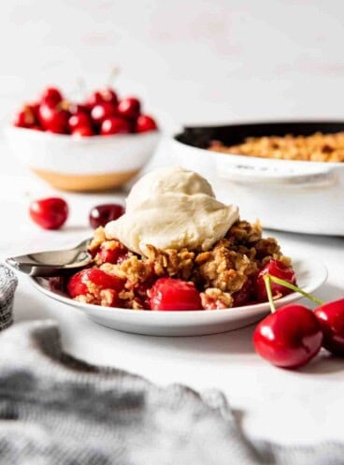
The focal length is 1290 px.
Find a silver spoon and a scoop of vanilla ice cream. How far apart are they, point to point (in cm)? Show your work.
Silver spoon: pixel (52, 261), depth ≈ 73.7 cm
Scoop of vanilla ice cream: pixel (172, 212), depth ≈ 71.2 cm
Gap across the image ≈ 7.4 cm
Depth gap = 73.7 − 71.2 = 2.5 cm
Total distance = √(gap across the image² + depth gap²) = √(7.4² + 2.5²) = 7.8 cm
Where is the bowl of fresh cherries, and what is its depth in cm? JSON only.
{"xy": [84, 139], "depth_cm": 99.7}
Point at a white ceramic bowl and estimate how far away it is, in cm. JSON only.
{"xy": [83, 156], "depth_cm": 100.4}
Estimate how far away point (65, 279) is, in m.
0.725
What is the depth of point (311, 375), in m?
0.644
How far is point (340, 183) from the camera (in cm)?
80.8
